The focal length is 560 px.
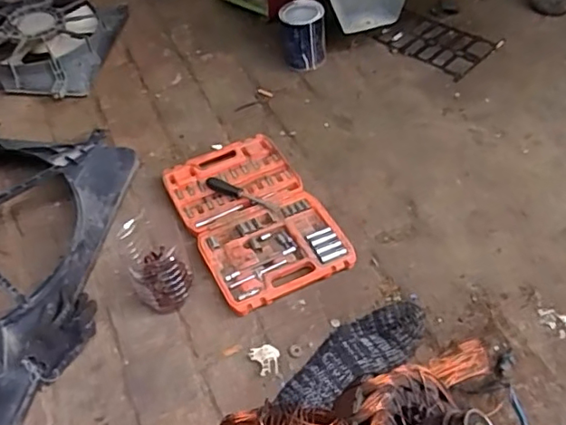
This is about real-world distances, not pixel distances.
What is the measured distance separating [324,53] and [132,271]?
30.06 inches

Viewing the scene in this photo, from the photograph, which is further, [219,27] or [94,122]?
[219,27]

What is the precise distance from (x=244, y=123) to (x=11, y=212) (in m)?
0.54

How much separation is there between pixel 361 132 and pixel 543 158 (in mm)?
374

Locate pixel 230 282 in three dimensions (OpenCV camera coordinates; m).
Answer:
(-0.094, 0.124, 0.996)

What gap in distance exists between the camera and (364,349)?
24.0 cm

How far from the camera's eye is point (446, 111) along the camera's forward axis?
4.221ft

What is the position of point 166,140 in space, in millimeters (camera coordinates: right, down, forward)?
(-263, -162, 1266)

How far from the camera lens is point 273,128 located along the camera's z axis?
4.193 feet

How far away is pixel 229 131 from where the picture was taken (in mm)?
1283

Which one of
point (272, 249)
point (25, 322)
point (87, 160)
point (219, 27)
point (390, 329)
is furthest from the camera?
point (219, 27)

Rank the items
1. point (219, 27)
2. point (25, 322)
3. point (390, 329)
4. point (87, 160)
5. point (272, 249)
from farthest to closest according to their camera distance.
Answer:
point (219, 27), point (87, 160), point (272, 249), point (25, 322), point (390, 329)

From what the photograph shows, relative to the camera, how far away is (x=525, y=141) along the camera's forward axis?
120.8 centimetres

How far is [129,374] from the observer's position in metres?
0.92

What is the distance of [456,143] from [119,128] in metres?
0.77

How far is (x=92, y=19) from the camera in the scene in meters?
1.51

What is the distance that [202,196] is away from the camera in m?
1.13

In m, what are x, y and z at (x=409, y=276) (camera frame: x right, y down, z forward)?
(0.226, 0.115, 1.014)

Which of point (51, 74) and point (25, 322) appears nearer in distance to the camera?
point (25, 322)

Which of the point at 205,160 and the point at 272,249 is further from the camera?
the point at 205,160

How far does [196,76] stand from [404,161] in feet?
1.86

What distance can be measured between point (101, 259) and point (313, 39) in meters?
0.70

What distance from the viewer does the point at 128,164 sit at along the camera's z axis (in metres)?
1.18
